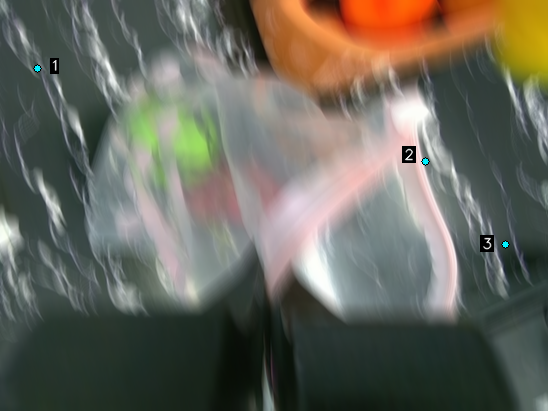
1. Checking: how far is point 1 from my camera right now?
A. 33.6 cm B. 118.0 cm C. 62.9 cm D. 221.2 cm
A. 33.6 cm
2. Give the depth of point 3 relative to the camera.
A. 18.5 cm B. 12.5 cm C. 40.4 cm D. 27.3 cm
C. 40.4 cm
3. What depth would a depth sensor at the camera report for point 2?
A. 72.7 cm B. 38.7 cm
B. 38.7 cm
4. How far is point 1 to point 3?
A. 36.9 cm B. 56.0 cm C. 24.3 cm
B. 56.0 cm
